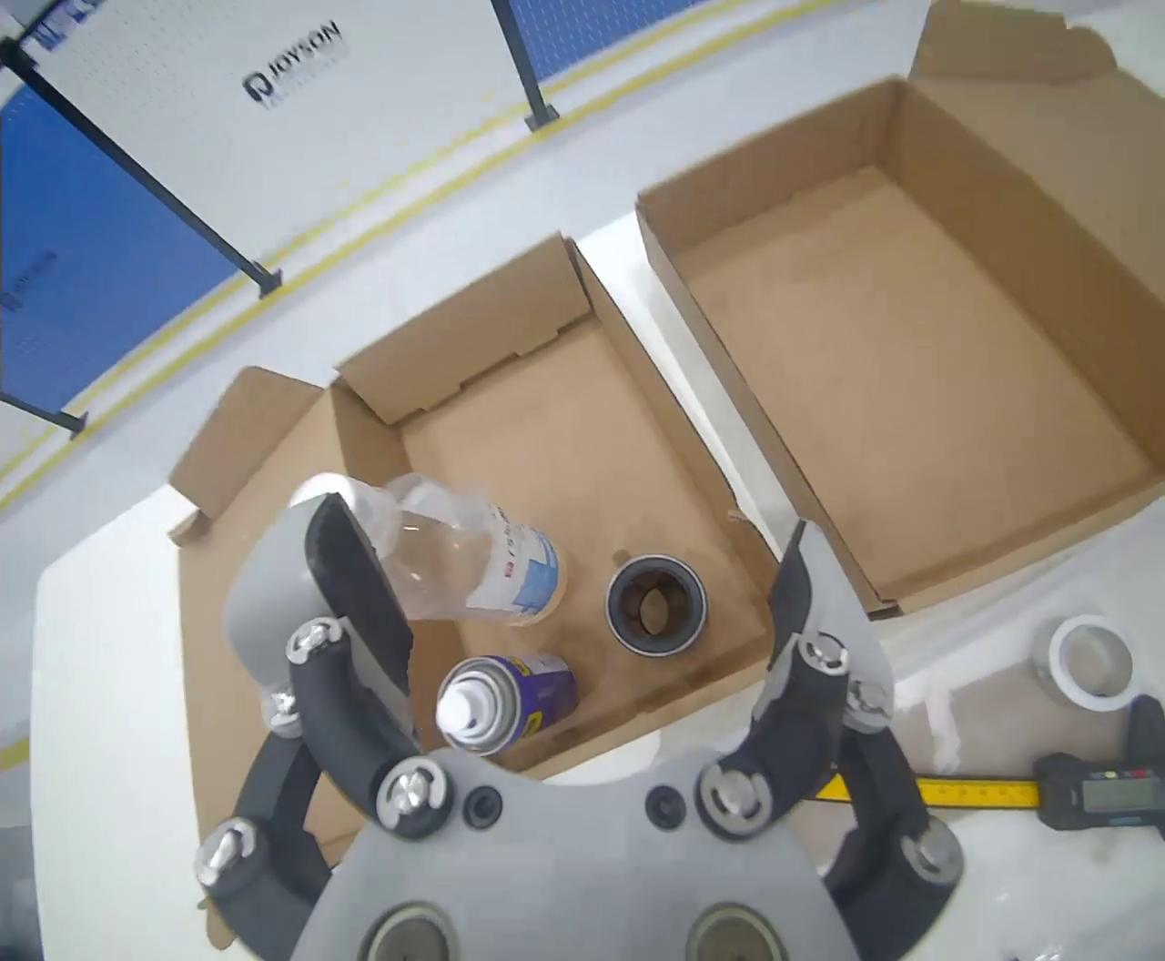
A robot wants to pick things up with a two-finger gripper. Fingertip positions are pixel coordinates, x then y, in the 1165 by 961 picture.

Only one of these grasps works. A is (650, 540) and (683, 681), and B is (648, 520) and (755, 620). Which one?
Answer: A

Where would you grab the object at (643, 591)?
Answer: [[623, 663], [696, 554]]

